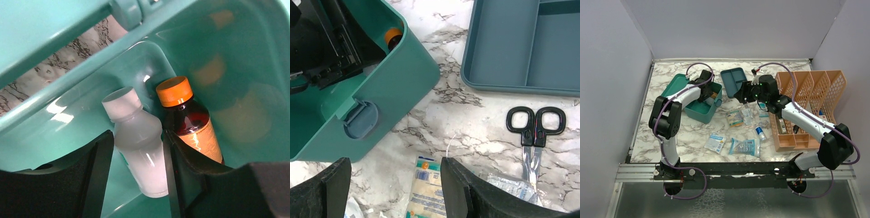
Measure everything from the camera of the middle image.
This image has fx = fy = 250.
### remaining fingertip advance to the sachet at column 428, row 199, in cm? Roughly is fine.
5

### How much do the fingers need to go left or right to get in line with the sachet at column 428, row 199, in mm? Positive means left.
-35

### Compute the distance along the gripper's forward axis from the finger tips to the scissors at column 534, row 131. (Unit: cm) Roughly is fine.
10

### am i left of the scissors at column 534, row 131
Yep.

